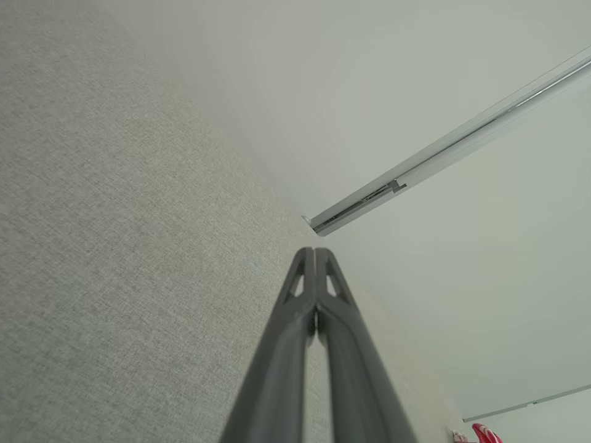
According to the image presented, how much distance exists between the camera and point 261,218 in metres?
0.365

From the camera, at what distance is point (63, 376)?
147 mm

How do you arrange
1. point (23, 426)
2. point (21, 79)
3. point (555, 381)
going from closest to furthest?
point (23, 426)
point (21, 79)
point (555, 381)

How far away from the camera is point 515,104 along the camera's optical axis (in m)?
0.622

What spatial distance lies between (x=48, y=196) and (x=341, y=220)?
0.690 metres

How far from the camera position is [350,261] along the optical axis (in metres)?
0.872

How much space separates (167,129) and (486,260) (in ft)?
2.819

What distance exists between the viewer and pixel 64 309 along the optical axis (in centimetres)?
16.2

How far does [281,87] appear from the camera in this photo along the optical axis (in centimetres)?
67.7

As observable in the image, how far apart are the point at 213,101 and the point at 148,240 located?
1.885 ft

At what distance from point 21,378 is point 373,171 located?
0.717 metres

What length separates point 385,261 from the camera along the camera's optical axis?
856 millimetres

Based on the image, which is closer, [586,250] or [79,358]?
[79,358]

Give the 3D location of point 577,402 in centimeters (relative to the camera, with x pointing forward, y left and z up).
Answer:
(99.3, -108.4, -69.7)

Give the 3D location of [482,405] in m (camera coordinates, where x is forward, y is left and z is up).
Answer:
(1.154, -0.788, -0.781)

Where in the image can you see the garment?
(483,434)

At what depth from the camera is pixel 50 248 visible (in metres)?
0.172

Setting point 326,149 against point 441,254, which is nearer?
point 326,149
